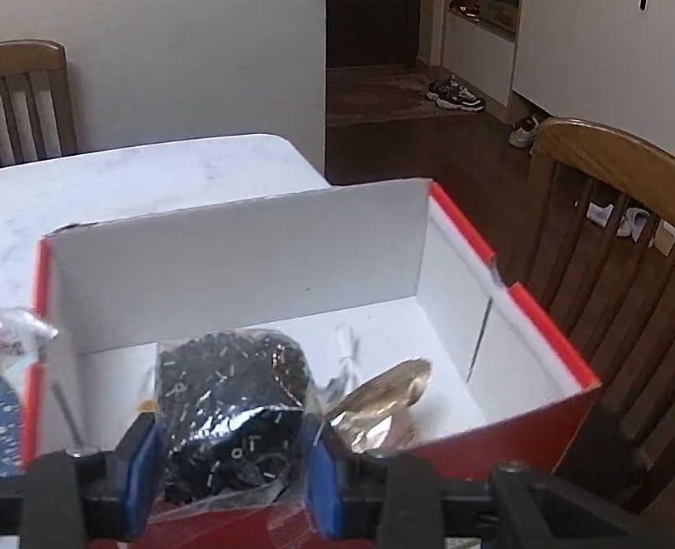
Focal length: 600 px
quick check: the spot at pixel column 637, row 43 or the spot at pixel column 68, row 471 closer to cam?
The spot at pixel column 68, row 471.
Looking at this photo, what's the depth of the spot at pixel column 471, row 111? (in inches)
109.9 inches.
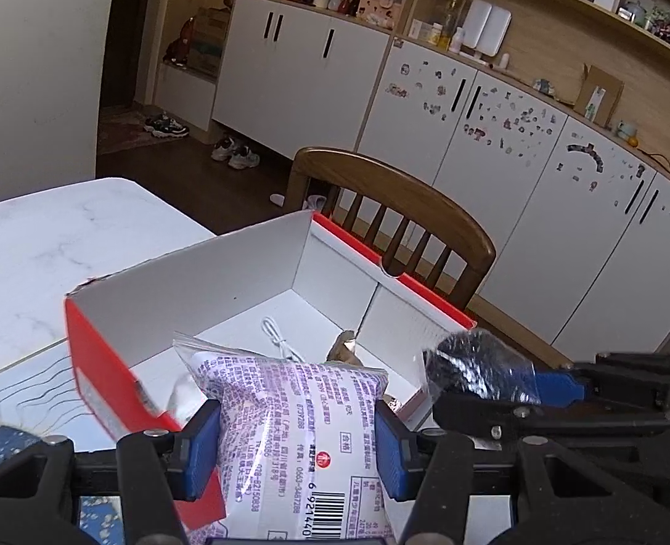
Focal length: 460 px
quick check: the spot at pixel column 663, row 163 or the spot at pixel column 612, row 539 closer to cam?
The spot at pixel column 612, row 539.
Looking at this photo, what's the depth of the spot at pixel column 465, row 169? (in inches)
73.6 inches.
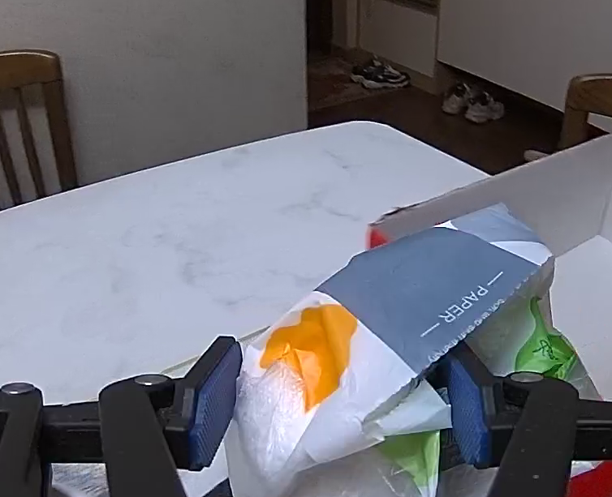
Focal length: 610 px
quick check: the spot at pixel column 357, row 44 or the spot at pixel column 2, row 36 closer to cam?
The spot at pixel column 2, row 36.
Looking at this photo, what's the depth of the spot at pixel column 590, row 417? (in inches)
3.7 inches.
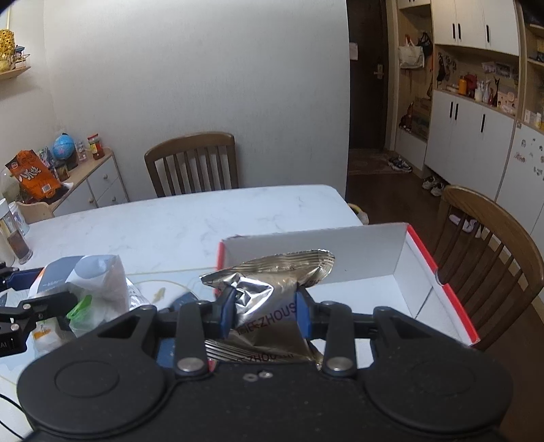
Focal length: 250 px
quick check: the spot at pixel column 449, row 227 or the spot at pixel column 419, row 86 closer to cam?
The spot at pixel column 449, row 227.
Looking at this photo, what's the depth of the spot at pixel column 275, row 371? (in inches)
2.2 inches.
